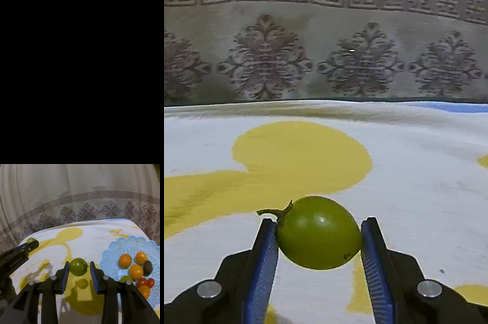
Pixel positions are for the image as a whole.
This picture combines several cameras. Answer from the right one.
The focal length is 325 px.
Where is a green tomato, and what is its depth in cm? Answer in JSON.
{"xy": [318, 232], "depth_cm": 11.1}
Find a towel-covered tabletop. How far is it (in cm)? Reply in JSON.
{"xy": [429, 166], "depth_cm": 35.5}
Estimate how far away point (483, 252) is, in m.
0.257
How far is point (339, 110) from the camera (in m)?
0.431
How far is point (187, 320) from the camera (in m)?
0.066
